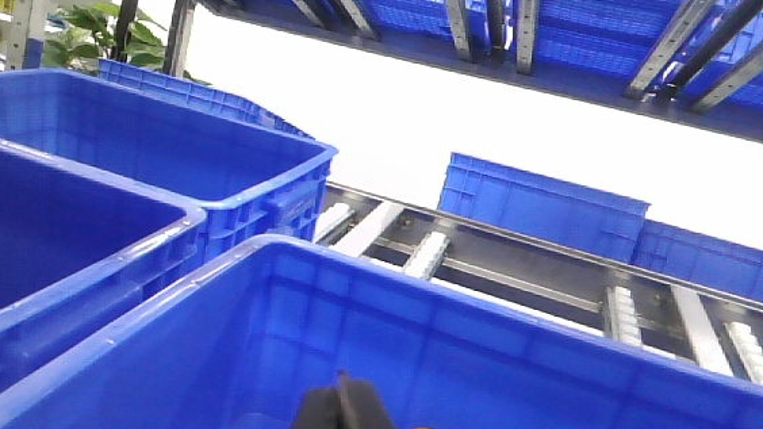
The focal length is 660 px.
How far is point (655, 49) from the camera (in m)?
1.236
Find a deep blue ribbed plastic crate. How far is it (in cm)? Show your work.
Location: (571, 214)
Edge pixels: (445, 182), (638, 232)
Size in pixels = sqrt((638 - 445)^2 + (232 - 182)^2) = 199 px
Real size ≈ 35.2 cm
Depth = focal length * real size / size in pixels = 660 * 35.2 / 199 = 116.7 cm
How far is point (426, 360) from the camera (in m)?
0.472
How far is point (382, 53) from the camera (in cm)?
161.2
